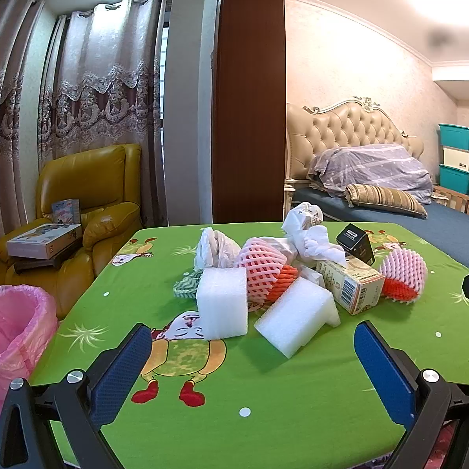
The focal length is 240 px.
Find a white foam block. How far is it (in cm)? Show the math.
Pixel: (305, 307)
Endpoints: (279, 297), (316, 332)
Size in pixels = √((316 - 279)² + (332 - 297)²) = 51 px
Physical size ≈ 5.7 cm
Depth = focal length × physical size / size in pixels = 240 × 5.7 / 51 = 26.8 cm
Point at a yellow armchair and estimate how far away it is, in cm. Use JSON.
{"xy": [102, 177], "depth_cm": 127.2}
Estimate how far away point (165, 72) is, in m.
1.19
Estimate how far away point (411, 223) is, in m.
1.18
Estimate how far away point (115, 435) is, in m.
0.14
